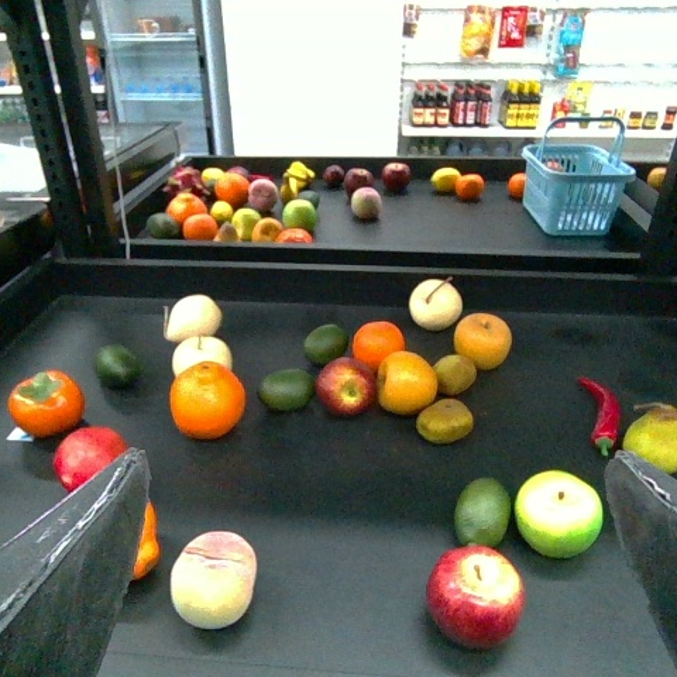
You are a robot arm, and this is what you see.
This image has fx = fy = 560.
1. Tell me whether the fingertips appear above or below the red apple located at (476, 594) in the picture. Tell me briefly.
The fingertips appear above the red apple located at (476, 594) in the picture.
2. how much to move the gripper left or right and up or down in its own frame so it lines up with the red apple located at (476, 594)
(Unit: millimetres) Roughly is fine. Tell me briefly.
Move 118mm to the right and 354mm down.
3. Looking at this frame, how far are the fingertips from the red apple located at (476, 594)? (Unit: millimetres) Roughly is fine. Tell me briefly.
It measures 440mm.
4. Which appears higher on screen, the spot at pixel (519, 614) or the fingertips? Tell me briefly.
In the image, the fingertips appear higher than the spot at pixel (519, 614).
